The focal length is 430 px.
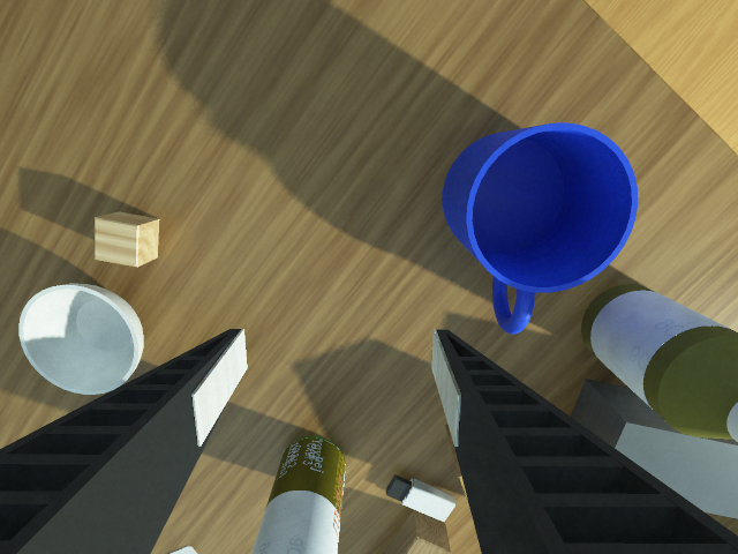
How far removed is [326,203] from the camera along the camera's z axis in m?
0.296

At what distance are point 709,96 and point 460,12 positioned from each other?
3.962ft

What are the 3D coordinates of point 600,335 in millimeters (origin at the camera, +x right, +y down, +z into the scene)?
(157, 39, 290)

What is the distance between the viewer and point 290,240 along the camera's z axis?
0.304 meters

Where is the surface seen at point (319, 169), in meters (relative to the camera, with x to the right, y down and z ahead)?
(-0.033, -0.073, 0.290)

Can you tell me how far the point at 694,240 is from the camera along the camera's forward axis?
0.298 m

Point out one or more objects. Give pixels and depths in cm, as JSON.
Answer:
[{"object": "can", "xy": [305, 501], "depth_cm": 28.0}, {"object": "mug", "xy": [541, 210], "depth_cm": 29.0}, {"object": "bottle", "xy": [668, 358], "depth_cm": 22.8}, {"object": "plug", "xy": [421, 498], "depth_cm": 34.9}, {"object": "block", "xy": [126, 239], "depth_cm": 27.7}, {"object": "bowl", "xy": [81, 337], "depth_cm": 32.3}]

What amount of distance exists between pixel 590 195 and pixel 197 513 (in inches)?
15.57

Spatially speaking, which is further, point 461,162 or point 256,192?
point 256,192

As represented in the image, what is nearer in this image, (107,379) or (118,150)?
(118,150)

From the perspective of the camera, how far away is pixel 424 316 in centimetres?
31.8

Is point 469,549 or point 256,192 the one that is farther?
point 469,549

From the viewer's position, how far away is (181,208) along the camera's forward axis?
299mm

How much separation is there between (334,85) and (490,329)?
20.2cm

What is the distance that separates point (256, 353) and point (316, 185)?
0.137 metres

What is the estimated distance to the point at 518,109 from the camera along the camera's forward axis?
0.277m

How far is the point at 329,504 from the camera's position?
0.946ft

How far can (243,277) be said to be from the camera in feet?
1.024
